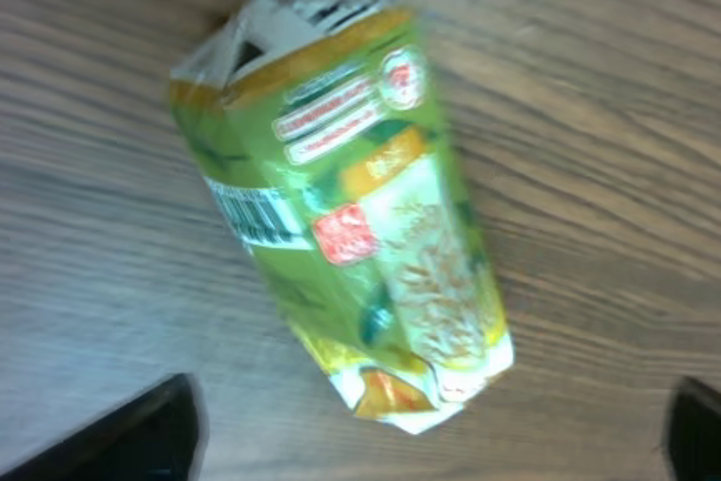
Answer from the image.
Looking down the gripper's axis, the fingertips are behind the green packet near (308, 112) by 3.2 cm.
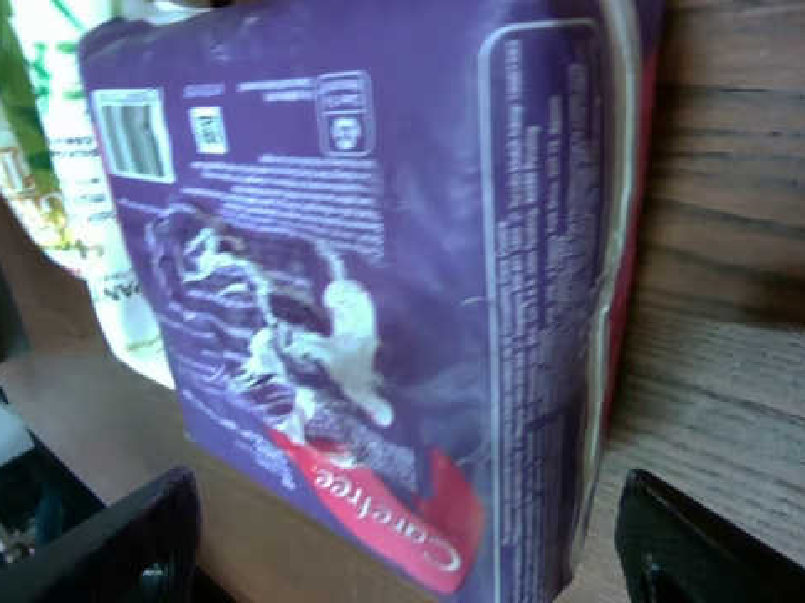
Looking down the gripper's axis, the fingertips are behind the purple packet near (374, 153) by 0.7 cm.
